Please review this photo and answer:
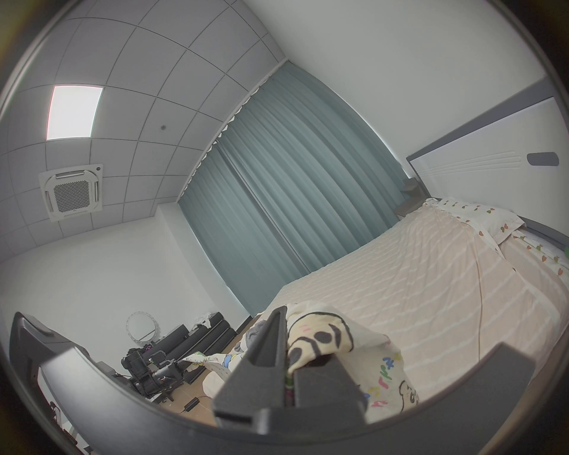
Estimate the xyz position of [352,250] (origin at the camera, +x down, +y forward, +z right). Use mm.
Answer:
(285, 1796, 843)

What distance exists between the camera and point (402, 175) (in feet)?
4.564

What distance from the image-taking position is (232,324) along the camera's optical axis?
2411 mm

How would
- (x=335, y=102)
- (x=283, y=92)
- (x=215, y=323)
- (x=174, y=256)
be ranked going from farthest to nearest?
1. (x=174, y=256)
2. (x=215, y=323)
3. (x=283, y=92)
4. (x=335, y=102)

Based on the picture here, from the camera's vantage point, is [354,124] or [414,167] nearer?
[414,167]

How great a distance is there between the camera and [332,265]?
1.535 meters

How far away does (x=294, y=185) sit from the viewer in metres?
1.903

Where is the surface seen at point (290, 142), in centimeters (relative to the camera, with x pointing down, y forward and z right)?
(-106.7, 178.7, 8.6)

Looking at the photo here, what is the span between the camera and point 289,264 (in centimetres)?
217.1

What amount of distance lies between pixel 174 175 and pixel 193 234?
1.223 metres

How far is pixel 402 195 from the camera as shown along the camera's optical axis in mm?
1449

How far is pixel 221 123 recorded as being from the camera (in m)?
2.007

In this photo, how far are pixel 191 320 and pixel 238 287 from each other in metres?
1.060

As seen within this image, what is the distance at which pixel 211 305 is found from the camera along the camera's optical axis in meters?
2.453

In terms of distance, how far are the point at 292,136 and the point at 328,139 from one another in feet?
1.496

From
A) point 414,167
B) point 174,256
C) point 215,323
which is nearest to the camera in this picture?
point 414,167

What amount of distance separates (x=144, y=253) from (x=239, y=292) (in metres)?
1.961

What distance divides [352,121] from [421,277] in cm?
171.8

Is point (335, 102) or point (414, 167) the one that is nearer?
point (414, 167)

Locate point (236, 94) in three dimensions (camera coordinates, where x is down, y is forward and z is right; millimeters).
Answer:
(-1867, 1674, -673)

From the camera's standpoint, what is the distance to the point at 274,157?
191.3 cm

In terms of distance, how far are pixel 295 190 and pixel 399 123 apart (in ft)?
4.351

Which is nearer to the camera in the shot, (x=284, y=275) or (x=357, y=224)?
(x=357, y=224)
